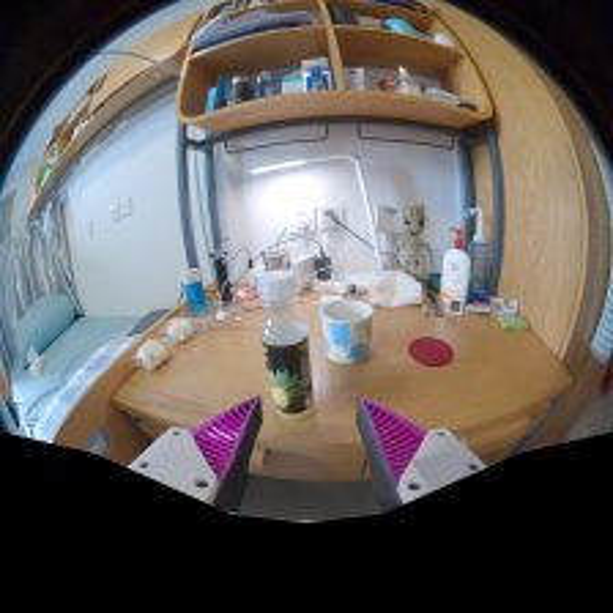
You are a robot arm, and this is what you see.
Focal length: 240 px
> With depth measured from the camera, does `depth(the white cup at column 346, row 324) < depth(the bottle at column 283, row 332)` hold? Answer in JSON.
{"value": "no"}
> Hit the red coaster at column 428, row 351 sideways toward the nearest side edge of the frame. Which way is that, left or right? Answer in JSON.
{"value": "right"}
